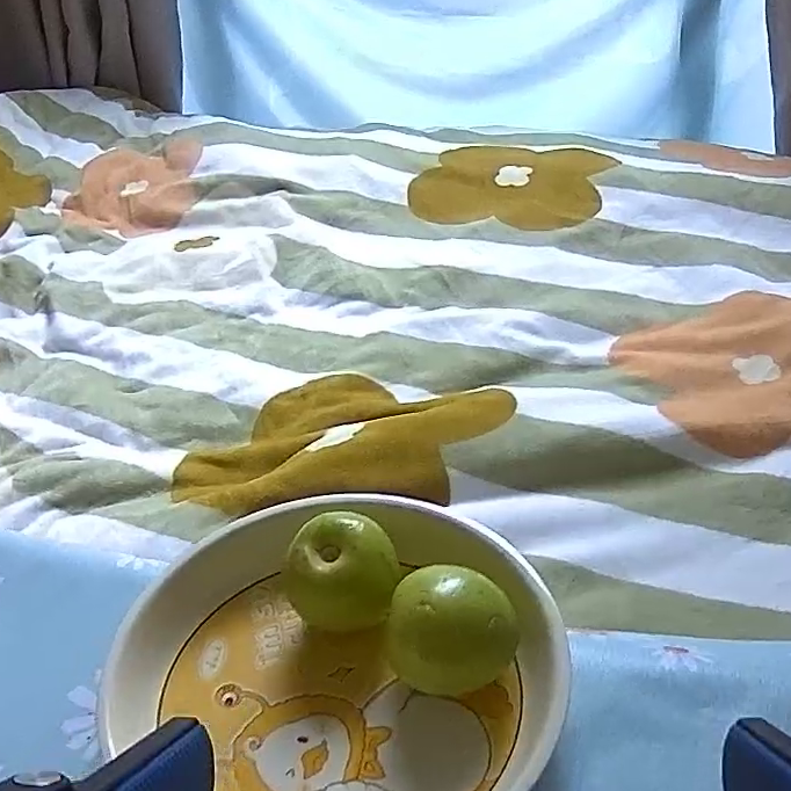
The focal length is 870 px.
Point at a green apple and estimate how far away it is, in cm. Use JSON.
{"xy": [454, 635], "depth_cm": 34.1}
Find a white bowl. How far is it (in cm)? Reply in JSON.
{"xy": [229, 561], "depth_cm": 40.6}
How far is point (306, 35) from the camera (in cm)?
142.2
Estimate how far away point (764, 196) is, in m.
1.027
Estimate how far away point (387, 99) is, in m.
1.472
